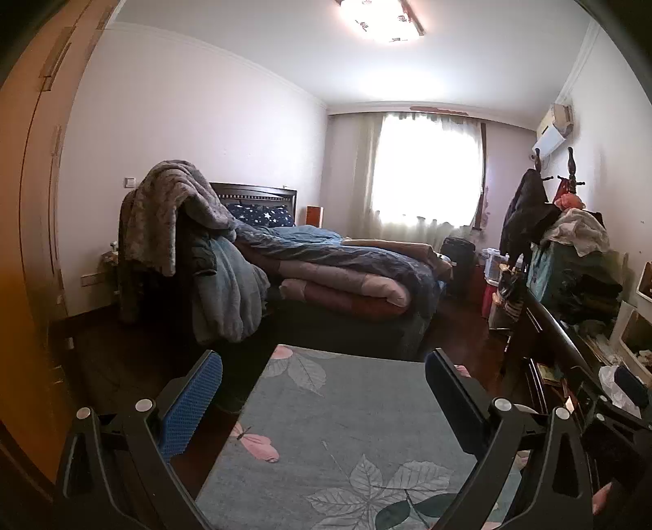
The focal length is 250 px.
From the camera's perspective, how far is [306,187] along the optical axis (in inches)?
136.78

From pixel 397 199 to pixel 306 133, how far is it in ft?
5.30

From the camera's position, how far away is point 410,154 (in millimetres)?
2988

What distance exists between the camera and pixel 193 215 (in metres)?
0.69

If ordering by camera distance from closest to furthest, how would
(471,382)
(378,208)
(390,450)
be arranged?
(471,382) → (390,450) → (378,208)

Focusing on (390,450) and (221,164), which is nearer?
(390,450)

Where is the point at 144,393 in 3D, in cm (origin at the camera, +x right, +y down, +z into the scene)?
(-90.8, 57.6, 93.5)

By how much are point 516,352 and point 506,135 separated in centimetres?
288.3

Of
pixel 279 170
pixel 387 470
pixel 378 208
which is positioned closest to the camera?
pixel 387 470

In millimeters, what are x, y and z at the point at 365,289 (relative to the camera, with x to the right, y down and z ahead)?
(157, 33, 899)

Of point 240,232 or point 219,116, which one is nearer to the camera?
point 240,232

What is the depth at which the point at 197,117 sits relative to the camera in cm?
177.6

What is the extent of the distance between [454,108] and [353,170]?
1.81 meters

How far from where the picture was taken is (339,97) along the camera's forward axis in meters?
2.97

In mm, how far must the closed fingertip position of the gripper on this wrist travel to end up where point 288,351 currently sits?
579

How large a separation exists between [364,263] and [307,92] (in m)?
3.32

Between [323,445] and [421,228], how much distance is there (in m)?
3.23

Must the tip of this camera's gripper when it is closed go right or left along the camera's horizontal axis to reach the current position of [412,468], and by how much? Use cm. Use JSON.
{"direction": "right", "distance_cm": 15.9}

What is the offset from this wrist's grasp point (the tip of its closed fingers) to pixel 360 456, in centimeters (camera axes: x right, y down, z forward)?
(6.7, 27.7, 22.7)

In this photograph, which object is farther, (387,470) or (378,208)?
(378,208)

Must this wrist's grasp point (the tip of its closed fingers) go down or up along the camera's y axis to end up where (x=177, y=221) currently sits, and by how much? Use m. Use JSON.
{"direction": "up", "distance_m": 0.216}

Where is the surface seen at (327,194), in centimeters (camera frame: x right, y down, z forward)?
(8.2, -134.0, 374.0)

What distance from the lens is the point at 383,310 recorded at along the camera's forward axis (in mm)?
865

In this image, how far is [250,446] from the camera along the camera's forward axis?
0.36 meters

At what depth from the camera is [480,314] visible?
7.966ft

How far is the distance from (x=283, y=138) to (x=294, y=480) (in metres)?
3.34

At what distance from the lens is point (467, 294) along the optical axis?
2.70 m
